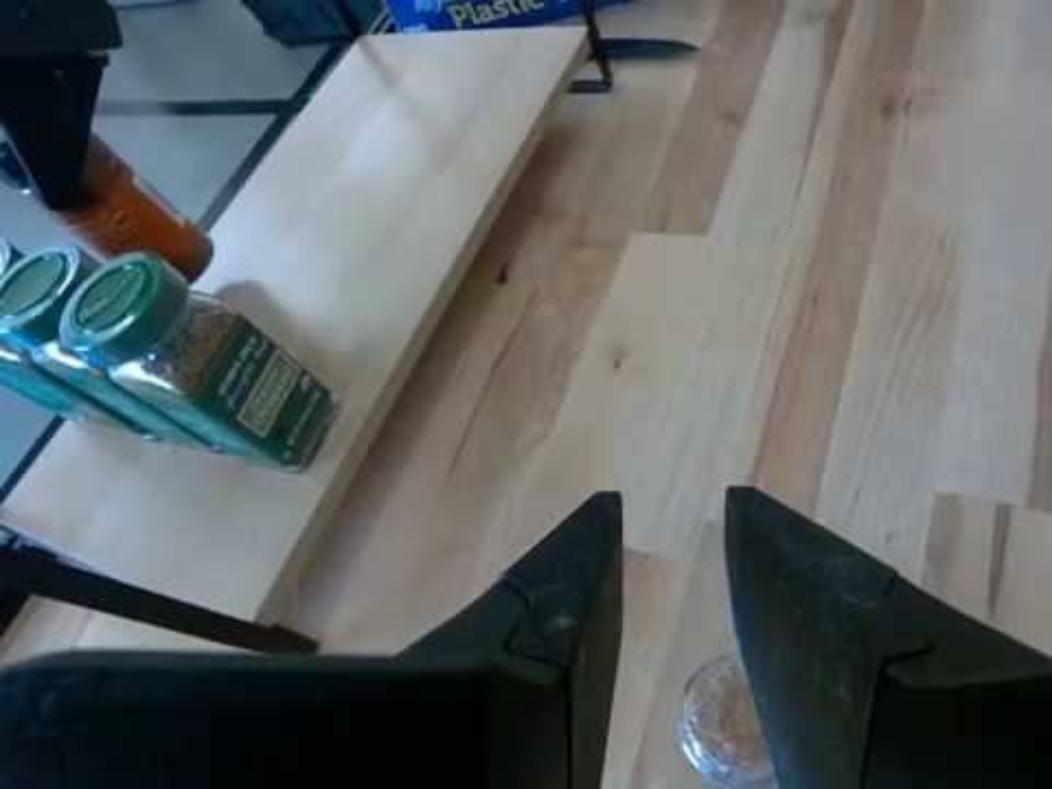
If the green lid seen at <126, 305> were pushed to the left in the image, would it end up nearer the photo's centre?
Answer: no
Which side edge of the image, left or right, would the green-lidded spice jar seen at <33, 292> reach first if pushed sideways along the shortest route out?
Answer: left
